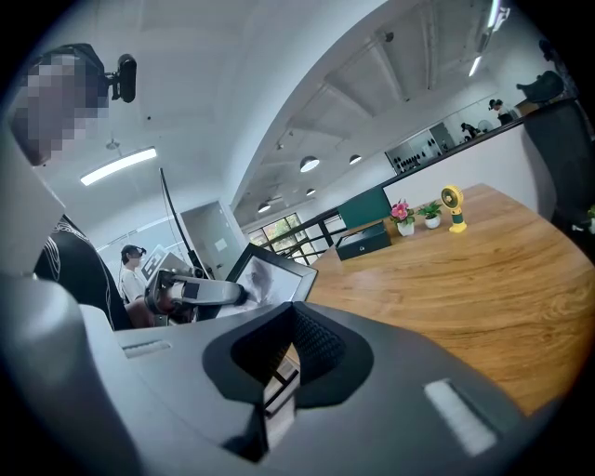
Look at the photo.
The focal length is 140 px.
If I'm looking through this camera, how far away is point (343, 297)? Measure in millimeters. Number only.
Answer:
397
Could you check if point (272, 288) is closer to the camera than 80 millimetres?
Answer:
no
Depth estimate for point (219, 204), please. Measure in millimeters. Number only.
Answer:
3043
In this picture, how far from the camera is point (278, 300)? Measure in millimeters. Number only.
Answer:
147
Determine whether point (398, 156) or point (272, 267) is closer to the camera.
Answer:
point (272, 267)
